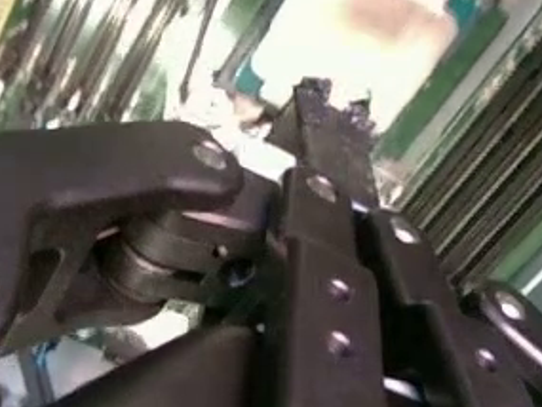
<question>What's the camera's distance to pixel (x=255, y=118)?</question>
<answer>Around 8.3 inches.</answer>
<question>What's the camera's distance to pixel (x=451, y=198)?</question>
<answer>Around 9.0 inches.</answer>
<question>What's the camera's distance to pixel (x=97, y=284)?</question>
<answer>Around 4.3 inches.</answer>
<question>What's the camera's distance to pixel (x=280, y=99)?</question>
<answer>Around 8.1 inches.</answer>
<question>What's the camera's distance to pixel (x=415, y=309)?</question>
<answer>Around 4.1 inches.</answer>
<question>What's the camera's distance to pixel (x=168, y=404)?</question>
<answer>Around 2.8 inches.</answer>
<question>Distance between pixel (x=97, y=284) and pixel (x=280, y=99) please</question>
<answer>Around 4.3 inches.</answer>
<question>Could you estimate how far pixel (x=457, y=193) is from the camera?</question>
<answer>8.9 inches or so.</answer>
